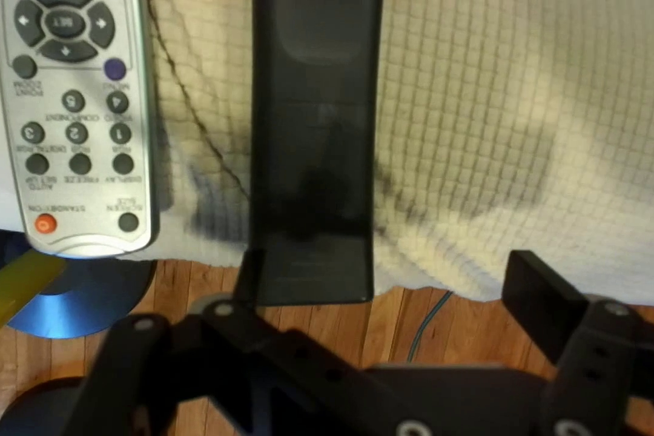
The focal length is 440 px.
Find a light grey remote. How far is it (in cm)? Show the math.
Pixel: (74, 43)
Endpoints: (7, 132), (154, 119)
Apparent size = sqrt((154 - 7)^2 + (132 - 119)^2) = 148 px
True size ≈ 5.0 cm
Depth = focal length * true size / apparent size = 440 * 5.0 / 148 = 14.9 cm
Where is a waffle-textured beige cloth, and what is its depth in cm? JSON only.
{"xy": [531, 89], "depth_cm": 19.7}
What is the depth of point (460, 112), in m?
0.20
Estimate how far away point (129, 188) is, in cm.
16.4
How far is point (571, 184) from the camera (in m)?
0.21
